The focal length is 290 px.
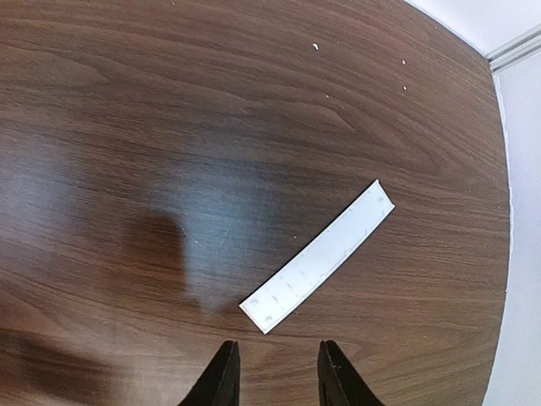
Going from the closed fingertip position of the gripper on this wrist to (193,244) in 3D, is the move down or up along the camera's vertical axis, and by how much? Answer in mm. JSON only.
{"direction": "up", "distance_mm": 26}

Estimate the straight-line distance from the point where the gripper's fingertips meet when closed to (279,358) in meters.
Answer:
0.117

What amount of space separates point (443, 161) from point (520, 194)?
0.674 feet

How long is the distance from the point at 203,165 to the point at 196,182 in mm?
13

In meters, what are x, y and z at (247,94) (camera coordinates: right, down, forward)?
(-0.021, -0.083, 0.211)

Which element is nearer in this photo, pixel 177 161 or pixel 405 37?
pixel 177 161

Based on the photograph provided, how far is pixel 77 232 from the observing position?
16.0cm

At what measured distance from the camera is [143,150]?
0.182 metres

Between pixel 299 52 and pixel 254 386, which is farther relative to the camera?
pixel 299 52

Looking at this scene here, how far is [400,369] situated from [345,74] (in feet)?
0.932

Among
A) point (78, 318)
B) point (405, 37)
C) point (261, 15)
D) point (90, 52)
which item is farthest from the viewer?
point (405, 37)

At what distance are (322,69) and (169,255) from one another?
0.199 meters

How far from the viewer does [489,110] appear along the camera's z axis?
1.095 feet

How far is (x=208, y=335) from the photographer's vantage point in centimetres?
17.9

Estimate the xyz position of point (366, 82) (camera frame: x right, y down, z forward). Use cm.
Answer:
(8.9, -11.5, 25.3)

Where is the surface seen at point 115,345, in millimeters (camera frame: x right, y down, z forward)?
(-108, 98, 157)

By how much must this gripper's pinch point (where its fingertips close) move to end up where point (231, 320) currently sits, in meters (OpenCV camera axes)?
(-0.032, 0.027, 0.093)

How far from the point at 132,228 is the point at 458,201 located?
0.316 metres

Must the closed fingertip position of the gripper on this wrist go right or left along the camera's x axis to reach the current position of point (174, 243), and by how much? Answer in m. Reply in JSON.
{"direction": "left", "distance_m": 0.068}

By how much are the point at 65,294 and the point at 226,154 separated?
15.2 centimetres

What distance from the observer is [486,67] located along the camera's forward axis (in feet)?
1.183

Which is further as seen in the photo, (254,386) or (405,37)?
(405,37)

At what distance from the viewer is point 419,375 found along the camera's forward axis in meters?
0.231

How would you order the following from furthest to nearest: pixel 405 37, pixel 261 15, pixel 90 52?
1. pixel 405 37
2. pixel 261 15
3. pixel 90 52

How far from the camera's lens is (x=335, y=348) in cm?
8.4

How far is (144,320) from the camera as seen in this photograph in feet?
0.547

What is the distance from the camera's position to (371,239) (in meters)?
0.229
